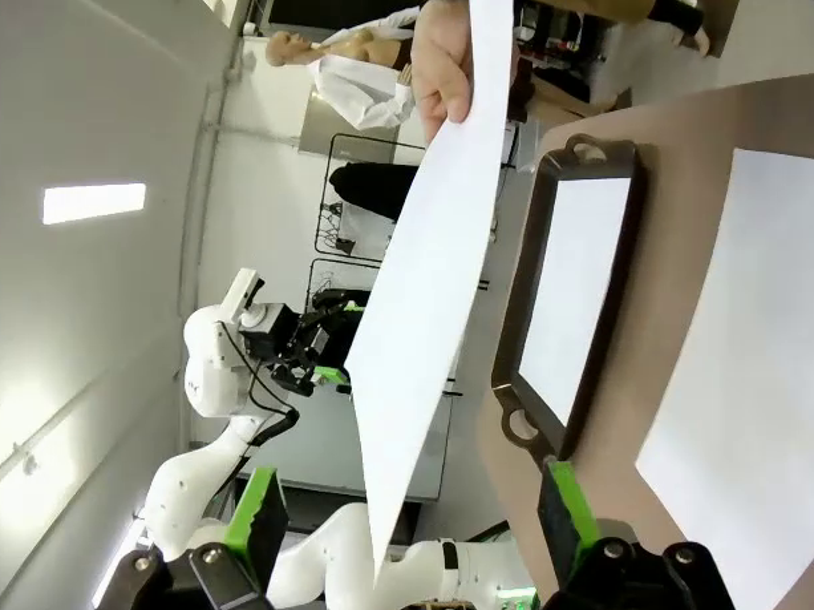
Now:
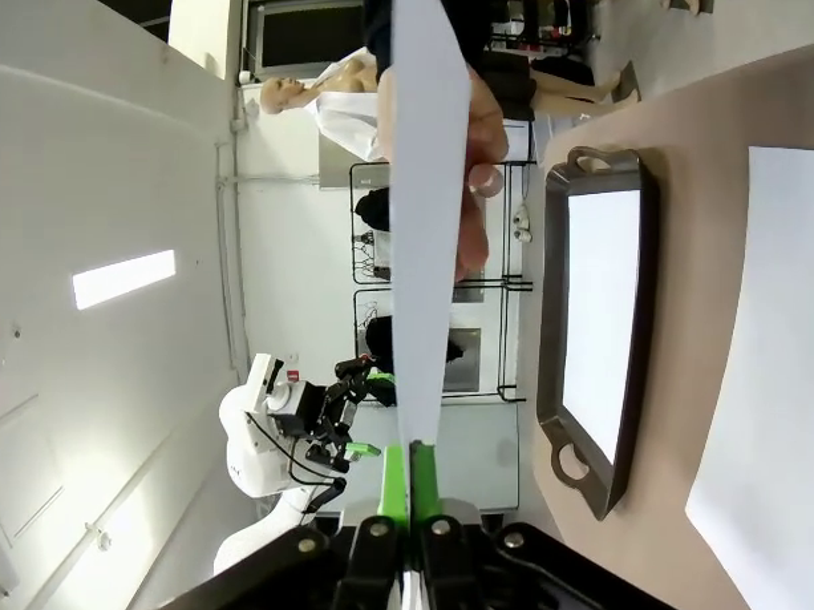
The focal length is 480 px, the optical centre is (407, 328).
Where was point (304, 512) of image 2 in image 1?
[250, 443]
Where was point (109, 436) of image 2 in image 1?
[51, 358]
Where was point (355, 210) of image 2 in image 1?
[329, 179]
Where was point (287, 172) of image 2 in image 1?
[269, 129]
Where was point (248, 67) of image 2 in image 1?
[255, 19]
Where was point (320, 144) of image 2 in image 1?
[309, 107]
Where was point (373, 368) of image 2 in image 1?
[351, 302]
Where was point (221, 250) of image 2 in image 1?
[189, 194]
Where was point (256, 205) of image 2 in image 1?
[233, 156]
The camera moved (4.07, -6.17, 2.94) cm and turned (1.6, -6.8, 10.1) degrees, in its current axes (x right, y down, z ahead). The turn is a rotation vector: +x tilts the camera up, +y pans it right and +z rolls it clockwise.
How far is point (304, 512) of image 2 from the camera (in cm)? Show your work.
Match in image 1: (250, 443)
Lens distortion: too large to triangulate
Depth by eye ≈ 80.1 cm
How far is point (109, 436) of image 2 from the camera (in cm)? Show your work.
Match in image 1: (51, 358)
Lens distortion: too large to triangulate
Depth by eye ≈ 216.1 cm
